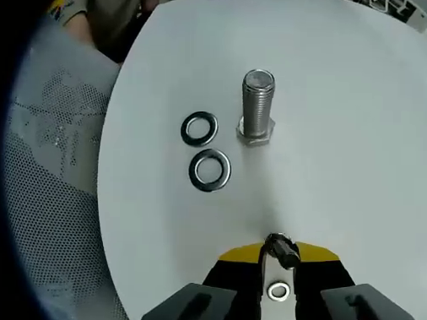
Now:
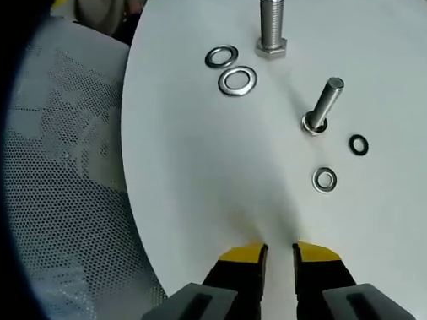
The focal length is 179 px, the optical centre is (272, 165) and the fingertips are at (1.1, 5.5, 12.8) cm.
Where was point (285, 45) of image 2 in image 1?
[271, 129]
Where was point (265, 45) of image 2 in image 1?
[247, 131]
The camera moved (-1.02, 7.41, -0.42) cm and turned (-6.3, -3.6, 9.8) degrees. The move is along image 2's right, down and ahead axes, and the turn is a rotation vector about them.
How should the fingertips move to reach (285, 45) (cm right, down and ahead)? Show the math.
Match in image 1: (271, 129)
Lens distortion: too large to triangulate
Depth ≈ 14.6 cm
Right of the camera ≈ 1.3 cm
Down from the camera ≈ -11.7 cm
Offset = (right, down, depth) − fingertips = (1.3, -11.7, 14.6) − (1.1, 5.5, 12.8) = (0.2, -17.2, 1.8) cm
Between the fingers? no
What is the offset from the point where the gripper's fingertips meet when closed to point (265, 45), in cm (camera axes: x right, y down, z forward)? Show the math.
Match in image 1: (247, 131)
Lens distortion: too large to triangulate
Depth ≈ 14.1 cm
Right of the camera ≈ -0.7 cm
Down from the camera ≈ -11.3 cm
Offset = (right, down, depth) − fingertips = (-0.7, -11.3, 14.1) − (1.1, 5.5, 12.8) = (-1.8, -16.8, 1.3) cm
Between the fingers? no
